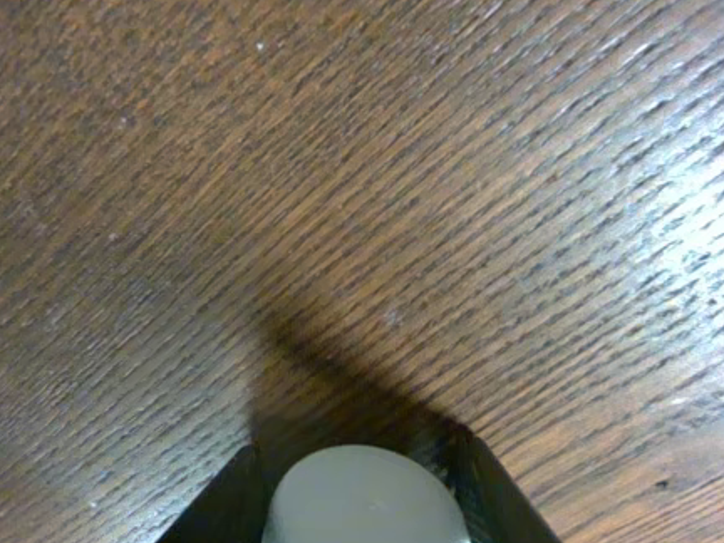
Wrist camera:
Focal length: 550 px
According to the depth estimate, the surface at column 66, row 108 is 73 millimetres from the camera.
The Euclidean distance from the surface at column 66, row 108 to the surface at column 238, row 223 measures 28 millimetres.
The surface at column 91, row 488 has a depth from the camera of 99 millimetres.
